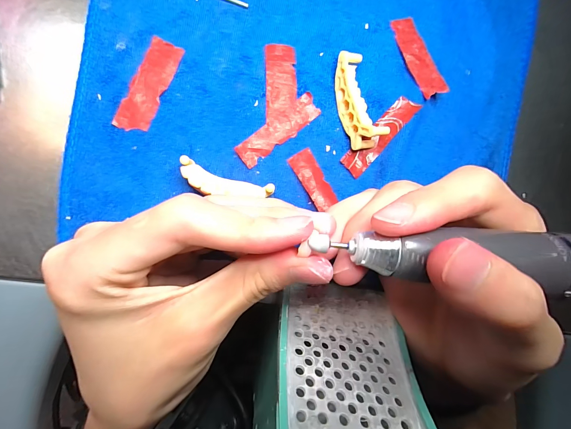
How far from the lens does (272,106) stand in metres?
0.180

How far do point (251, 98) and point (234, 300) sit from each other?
12.5 centimetres

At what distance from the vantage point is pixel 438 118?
0.639ft

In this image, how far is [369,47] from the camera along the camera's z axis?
0.622ft

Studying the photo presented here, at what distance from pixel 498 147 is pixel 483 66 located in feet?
0.188

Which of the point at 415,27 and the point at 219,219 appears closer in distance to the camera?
the point at 219,219

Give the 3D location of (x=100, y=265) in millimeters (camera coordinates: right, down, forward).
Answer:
(-62, 17, 96)

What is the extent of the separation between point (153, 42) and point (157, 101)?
35 mm

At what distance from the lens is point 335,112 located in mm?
185

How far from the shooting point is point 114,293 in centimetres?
10.1

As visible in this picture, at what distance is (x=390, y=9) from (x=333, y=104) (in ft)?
0.257

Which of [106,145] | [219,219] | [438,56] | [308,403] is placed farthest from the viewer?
[438,56]

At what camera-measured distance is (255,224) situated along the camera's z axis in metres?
0.100

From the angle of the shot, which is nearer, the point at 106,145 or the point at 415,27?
the point at 106,145

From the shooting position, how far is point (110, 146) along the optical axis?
16.9 centimetres

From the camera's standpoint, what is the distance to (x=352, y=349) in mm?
160

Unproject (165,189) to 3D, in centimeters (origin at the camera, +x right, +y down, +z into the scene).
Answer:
(-7.2, -1.5, 17.3)

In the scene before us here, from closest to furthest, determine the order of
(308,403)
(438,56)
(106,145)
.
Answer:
(308,403) → (106,145) → (438,56)

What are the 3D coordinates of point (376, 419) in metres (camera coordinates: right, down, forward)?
(0.043, 0.096, 0.134)

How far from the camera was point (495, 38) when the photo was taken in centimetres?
20.0

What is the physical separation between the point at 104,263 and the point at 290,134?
0.412 ft

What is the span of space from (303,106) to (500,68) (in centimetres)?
14.4

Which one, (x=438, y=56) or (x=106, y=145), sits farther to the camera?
(x=438, y=56)
